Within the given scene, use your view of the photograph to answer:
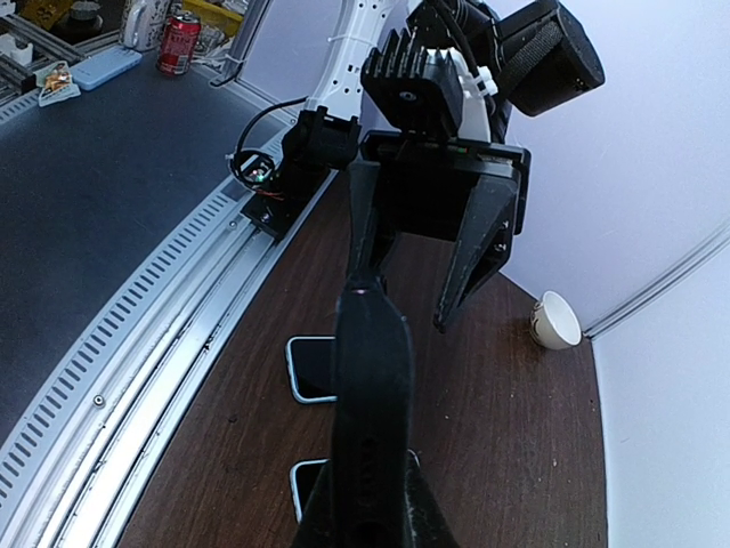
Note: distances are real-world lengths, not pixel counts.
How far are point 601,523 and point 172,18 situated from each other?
1.149 metres

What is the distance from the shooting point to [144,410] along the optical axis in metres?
0.300

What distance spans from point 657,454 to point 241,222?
2.672ft

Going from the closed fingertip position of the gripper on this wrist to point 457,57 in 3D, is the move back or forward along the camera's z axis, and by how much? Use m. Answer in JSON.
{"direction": "forward", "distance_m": 0.053}

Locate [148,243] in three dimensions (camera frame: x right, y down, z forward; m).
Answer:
(-0.256, -0.031, 0.396)

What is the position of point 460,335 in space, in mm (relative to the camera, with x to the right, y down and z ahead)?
(139, 99, 586)

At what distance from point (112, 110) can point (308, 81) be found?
1.161ft

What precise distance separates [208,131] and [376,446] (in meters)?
0.613

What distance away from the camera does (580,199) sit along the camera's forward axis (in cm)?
67.6

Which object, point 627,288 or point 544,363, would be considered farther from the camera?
point 627,288

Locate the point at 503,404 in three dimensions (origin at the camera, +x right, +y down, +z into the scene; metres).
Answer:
(0.204, 0.205, 0.547)

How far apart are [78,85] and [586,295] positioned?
1.103 m

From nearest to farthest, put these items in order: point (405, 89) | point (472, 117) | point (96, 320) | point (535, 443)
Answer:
point (405, 89)
point (472, 117)
point (96, 320)
point (535, 443)

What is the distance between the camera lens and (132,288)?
357 mm

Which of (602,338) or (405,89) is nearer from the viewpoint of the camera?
(405,89)

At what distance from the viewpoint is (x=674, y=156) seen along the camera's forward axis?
55.5cm

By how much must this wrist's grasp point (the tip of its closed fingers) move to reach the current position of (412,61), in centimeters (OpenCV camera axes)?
(1.4, -13.5, 4.2)

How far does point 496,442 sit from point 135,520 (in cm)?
45.9

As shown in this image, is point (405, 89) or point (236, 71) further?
point (236, 71)

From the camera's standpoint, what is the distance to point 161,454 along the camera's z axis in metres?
0.286

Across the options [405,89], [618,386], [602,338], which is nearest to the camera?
[405,89]

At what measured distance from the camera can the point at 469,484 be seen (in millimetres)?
432

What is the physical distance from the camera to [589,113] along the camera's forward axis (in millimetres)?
564

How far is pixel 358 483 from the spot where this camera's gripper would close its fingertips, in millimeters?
44

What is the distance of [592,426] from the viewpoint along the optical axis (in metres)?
0.637

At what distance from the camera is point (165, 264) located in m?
0.395

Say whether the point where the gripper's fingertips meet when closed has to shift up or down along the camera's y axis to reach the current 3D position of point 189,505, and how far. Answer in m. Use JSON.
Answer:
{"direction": "down", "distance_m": 0.152}
